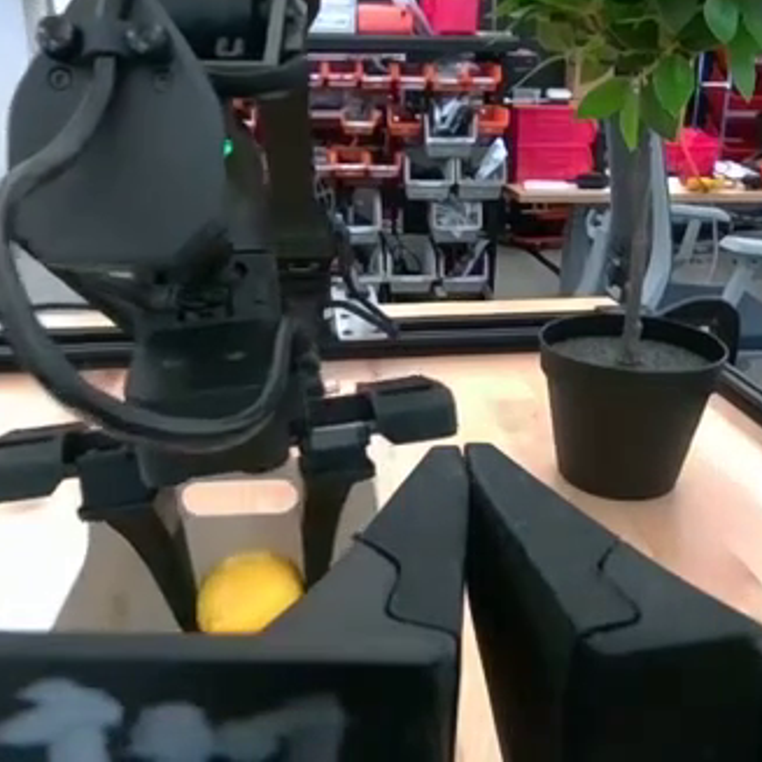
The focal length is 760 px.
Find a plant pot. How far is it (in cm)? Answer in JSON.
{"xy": [628, 411], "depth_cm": 46.2}
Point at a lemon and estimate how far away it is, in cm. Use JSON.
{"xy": [255, 586], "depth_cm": 30.3}
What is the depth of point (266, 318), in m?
0.270
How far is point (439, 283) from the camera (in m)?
2.484
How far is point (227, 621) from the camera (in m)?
0.293
